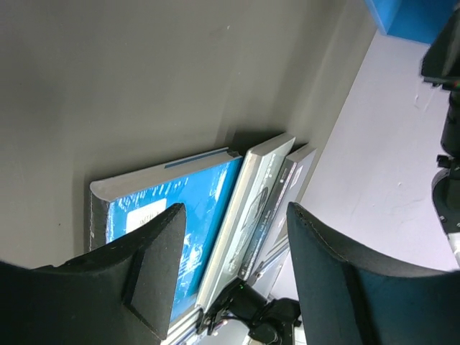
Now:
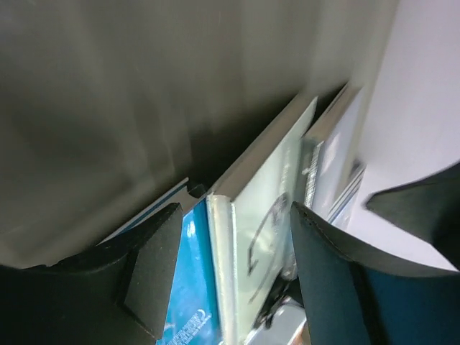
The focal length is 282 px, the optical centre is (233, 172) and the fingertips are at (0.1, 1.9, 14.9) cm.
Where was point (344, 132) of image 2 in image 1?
[304, 169]
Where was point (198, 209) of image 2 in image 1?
[234, 163]
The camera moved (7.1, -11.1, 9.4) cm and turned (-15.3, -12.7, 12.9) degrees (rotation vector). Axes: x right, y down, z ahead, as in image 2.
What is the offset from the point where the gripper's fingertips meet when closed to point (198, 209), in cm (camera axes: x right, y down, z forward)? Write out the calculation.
Match in image 1: (234, 163)
Lens distortion: small
With the camera's turn undone = (234, 163) rotated by (15.3, 12.7, -12.9) degrees = (288, 77)
Shift in y = 77 − 209 = -132 px
Pixels from centre = 77 − 172 = -95 px
Depth = (focal length × move down − pixels from centre × move ahead) / shift = (282 × (-11.1) − (-95) × 9.4) / (-132) = (-3130.2 − (-893)) / (-132) = -2237.2 / (-132) = 16.9 cm
Right of the camera = (x − centre x) × depth / focal length = (198 − 233) × 16.9 / 282 = -2.1 cm
Down from the camera = (y − centre y) × depth / focal length = (209 − 172) × 16.9 / 282 = 2.2 cm
Offset = (right, down, depth) − fingertips = (-2.1, 2.2, 16.9) − (0.1, 1.9, 14.9) = (-2.2, 0.3, 2.0) cm
Between the fingers? maybe
